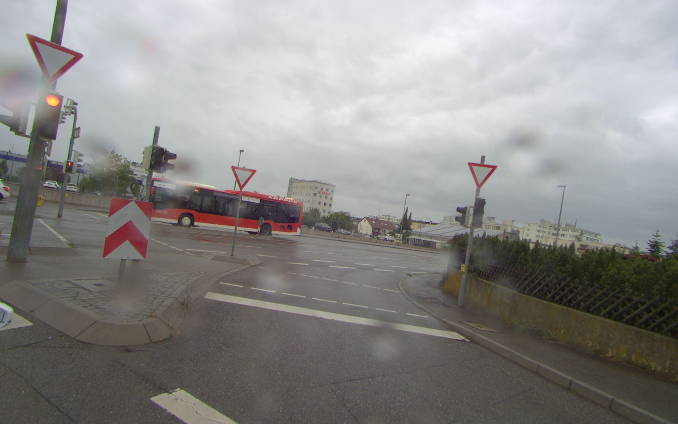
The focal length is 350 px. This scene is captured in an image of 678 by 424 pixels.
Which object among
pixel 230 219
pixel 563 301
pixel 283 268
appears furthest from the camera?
pixel 230 219

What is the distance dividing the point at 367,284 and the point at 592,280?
6320 mm

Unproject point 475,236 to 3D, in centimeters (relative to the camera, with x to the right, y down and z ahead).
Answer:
(458, 50, 1183)

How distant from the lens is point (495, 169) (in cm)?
1004

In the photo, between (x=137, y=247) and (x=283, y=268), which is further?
(x=283, y=268)

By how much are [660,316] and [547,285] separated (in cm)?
217

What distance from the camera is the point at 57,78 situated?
6.47m

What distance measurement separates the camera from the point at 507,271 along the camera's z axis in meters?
8.88

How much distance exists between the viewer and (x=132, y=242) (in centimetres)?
452

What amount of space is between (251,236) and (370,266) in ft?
31.1

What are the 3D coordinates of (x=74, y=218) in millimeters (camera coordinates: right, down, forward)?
(-3185, -36, 4170)

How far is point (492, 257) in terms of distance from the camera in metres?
10.4

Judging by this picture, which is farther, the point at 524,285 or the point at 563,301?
the point at 524,285

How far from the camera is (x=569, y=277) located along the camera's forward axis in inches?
284

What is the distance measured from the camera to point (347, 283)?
36.0 ft

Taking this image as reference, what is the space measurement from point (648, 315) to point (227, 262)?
1022 centimetres

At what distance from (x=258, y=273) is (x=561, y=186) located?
29.7m

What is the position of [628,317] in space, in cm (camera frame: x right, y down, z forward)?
(492, 158, 595)

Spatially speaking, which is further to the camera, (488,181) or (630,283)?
(488,181)

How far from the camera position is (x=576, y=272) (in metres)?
7.26

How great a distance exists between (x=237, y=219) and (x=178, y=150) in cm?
2175

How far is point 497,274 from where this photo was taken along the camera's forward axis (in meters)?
9.57

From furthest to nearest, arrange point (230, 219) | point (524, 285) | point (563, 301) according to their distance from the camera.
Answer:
point (230, 219) → point (524, 285) → point (563, 301)
